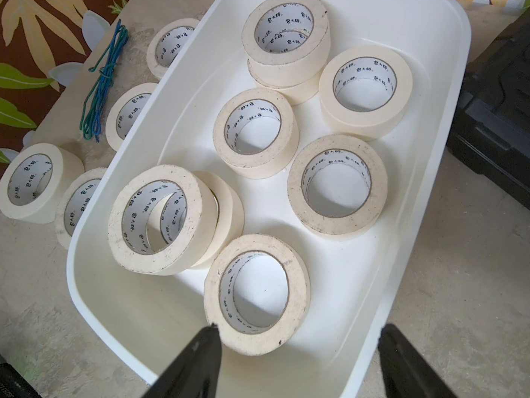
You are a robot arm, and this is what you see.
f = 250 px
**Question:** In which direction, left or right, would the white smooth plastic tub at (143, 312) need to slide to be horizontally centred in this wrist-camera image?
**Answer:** right

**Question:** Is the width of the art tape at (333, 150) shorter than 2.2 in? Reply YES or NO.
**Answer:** NO

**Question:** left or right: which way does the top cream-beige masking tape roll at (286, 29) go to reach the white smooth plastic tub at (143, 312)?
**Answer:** left

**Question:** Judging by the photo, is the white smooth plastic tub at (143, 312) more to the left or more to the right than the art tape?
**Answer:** left

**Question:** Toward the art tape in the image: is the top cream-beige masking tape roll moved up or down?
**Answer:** down

